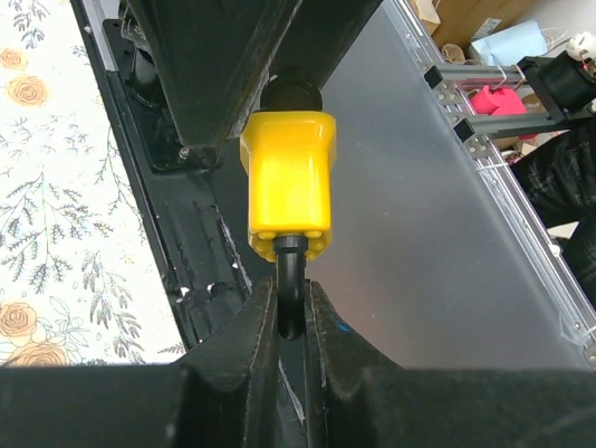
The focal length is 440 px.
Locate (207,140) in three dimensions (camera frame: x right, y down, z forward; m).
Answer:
(-0.023, -0.021, 0.112)

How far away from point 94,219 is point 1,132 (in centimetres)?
11.3

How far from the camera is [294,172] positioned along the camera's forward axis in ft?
0.392

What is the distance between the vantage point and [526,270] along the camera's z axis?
0.629m

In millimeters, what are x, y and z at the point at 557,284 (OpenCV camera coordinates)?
(387, 90, 647)

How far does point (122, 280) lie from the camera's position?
14.72 inches

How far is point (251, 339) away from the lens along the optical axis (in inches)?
3.59

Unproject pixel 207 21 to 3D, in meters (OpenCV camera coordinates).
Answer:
(-0.020, -0.044, 0.096)

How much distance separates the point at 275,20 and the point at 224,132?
0.030 meters

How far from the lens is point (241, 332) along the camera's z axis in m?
0.095

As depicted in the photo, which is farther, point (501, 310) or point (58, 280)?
point (501, 310)

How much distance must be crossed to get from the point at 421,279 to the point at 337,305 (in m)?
0.130

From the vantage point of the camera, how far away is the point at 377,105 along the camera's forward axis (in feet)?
2.115

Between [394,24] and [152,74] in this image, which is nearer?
[152,74]

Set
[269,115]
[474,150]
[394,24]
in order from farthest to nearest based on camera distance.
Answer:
[394,24] > [474,150] > [269,115]

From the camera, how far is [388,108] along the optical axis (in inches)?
25.71

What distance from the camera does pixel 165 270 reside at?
1.301 ft

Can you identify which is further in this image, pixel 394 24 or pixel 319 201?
pixel 394 24

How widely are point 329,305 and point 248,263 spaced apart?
32.2 centimetres

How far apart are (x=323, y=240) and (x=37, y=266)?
1.032 feet

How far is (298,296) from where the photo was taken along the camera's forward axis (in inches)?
4.81

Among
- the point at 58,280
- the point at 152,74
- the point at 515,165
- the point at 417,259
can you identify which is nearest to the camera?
the point at 58,280

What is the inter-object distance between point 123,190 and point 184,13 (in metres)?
0.344
